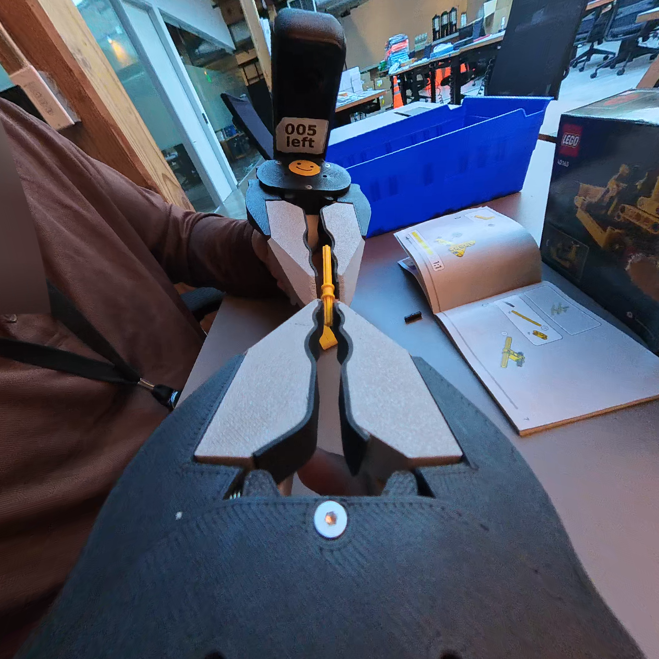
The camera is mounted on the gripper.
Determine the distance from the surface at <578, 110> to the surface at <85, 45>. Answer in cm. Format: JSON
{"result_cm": 116.2}
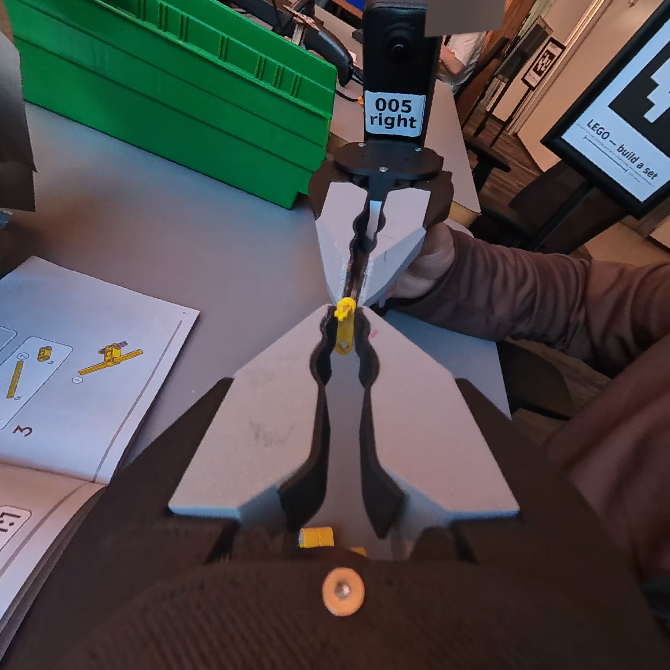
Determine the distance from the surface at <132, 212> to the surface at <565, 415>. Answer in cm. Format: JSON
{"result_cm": 50.7}
